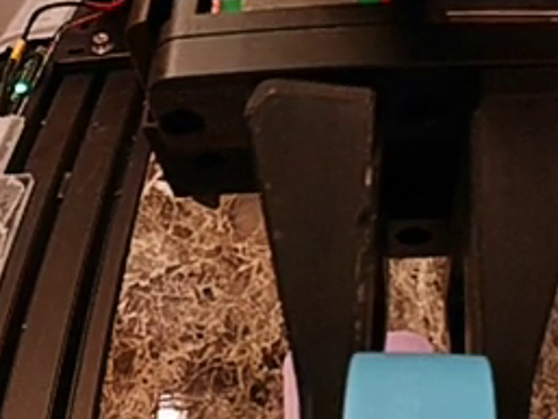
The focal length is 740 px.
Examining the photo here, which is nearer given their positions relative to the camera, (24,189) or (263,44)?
(263,44)

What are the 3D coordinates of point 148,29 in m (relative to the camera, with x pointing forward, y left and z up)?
(0.125, 0.023, 0.031)

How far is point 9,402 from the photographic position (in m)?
0.27

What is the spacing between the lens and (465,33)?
0.11m

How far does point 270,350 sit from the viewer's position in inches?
10.88

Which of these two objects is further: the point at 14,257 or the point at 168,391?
the point at 14,257

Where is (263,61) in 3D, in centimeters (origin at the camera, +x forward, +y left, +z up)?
(11.3, 0.3, 2.3)

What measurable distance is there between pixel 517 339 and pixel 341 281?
0.086 feet

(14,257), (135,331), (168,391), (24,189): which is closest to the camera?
(168,391)

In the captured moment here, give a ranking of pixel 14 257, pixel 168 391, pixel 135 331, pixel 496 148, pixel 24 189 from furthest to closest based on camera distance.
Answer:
pixel 24 189 > pixel 14 257 > pixel 135 331 > pixel 168 391 > pixel 496 148

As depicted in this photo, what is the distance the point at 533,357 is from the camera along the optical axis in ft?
0.33

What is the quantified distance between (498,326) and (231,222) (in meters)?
0.23

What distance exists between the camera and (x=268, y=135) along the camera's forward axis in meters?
0.11

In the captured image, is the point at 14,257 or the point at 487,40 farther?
the point at 14,257

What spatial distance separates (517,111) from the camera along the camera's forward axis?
106 millimetres

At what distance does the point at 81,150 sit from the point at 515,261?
1.024 feet

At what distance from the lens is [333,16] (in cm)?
11.7

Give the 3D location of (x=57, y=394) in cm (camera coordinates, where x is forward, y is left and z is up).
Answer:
(27.4, 8.7, -6.9)

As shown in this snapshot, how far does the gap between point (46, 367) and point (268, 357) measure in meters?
0.09

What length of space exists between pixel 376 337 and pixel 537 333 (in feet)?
0.08

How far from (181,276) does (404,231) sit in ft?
0.56

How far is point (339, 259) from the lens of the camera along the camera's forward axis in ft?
0.34

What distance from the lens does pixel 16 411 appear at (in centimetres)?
26.9
